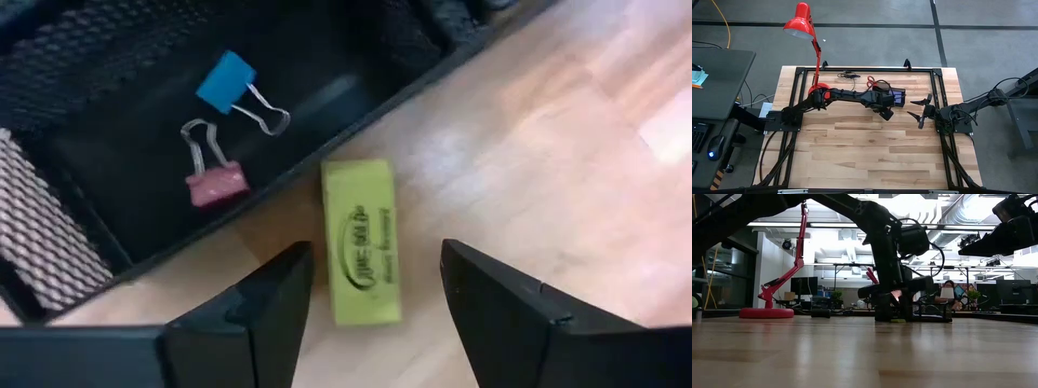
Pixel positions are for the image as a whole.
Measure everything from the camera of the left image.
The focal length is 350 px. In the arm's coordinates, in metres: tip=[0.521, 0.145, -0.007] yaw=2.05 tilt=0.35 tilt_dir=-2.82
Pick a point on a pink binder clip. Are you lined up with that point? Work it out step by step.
Pink binder clip: at (213, 186)
Going straight down, the gripper lands at: (380, 258)
Gap right in the picture ~ -0.049 m
Gap up in the picture ~ 0.022 m
Picture right, in the arm's axes = (cos(yaw), sin(yaw)) = (cos(2.05), sin(2.05)) = (-0.461, 0.887)
Picture up, in the arm's axes = (-sin(yaw), cos(yaw)) = (-0.887, -0.461)
Move = gap right * picture right + gap up * picture up = -0.049 * (-0.461, 0.887) + 0.022 * (-0.887, -0.461) = (0.003, -0.054) m
New position = tip + move = (0.521, 0.145) + (0.003, -0.054) = (0.524, 0.091) m
Distance to move = sqrt(0.003**2 + (-0.054)**2) = 0.054 m
Lined up (within 0.02 m)? 0.054 >= 0.02, so no
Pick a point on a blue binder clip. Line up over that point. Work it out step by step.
Blue binder clip: at (229, 81)
Going straight down, the gripper lands at: (380, 258)
Gap right in the picture ~ -0.044 m
Gap up in the picture ~ 0.052 m
Picture right, in the arm's axes = (cos(yaw), sin(yaw)) = (cos(2.05), sin(2.05)) = (-0.461, 0.887)
Picture up, in the arm's axes = (-sin(yaw), cos(yaw)) = (-0.887, -0.461)
Move = gap right * picture right + gap up * picture up = -0.044 * (-0.461, 0.887) + 0.052 * (-0.887, -0.461) = (-0.026, -0.063) m
New position = tip + move = (0.521, 0.145) + (-0.026, -0.063) = (0.495, 0.082) m
Distance to move = sqrt((-0.026)**2 + (-0.063)**2) = 0.068 m
Lined up before the move (within 0.02 m)? 0.068 >= 0.02, so no
